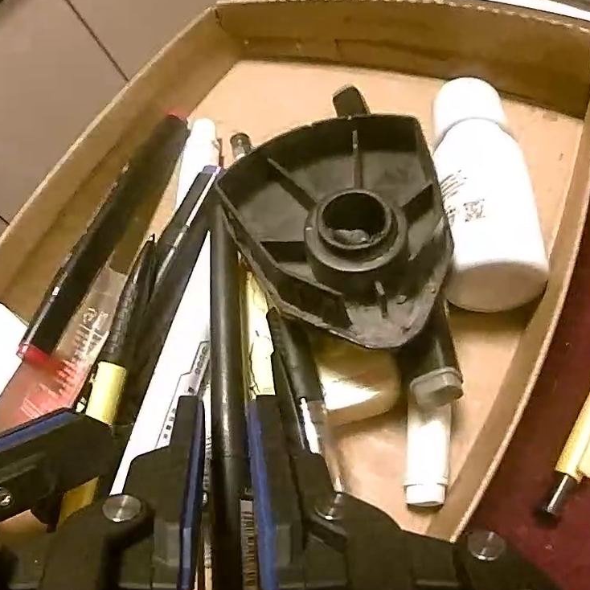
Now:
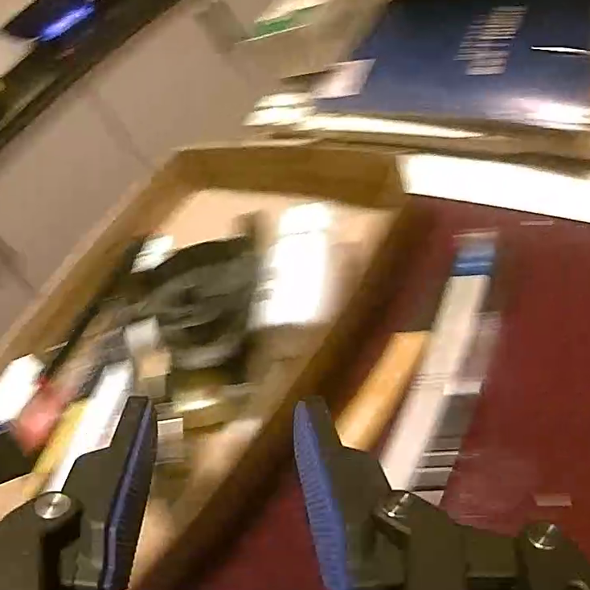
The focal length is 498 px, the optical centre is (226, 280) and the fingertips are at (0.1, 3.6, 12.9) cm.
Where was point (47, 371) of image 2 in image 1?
[44, 332]
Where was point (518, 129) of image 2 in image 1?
out of view
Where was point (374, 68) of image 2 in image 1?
out of view
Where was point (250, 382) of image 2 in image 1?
[442, 353]
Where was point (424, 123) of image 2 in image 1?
[568, 3]
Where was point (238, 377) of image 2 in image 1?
[426, 346]
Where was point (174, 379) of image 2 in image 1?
[307, 356]
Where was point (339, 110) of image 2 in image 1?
out of view
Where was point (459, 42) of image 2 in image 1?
out of view
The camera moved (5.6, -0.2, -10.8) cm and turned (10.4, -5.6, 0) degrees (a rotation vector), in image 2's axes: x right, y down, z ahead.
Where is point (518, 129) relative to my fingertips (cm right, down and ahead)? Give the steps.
In image 1: out of view, so can't triangulate
Estimated depth ~ 22.2 cm
Right of the camera ~ 15.5 cm
Down from the camera ~ -8.0 cm
Offset = (right, down, depth) - fingertips = (15.5, -8.0, 22.2) - (0.1, 3.6, 12.9) = (15.4, -11.6, 9.3) cm
Between the fingers? no
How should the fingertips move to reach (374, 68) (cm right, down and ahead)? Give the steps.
In image 1: out of view, so can't triangulate
Estimated depth ~ 30.0 cm
Right of the camera ~ 9.8 cm
Down from the camera ~ -14.1 cm
Offset = (right, down, depth) - fingertips = (9.8, -14.1, 30.0) - (0.1, 3.6, 12.9) = (9.7, -17.7, 17.1) cm
Between the fingers? no
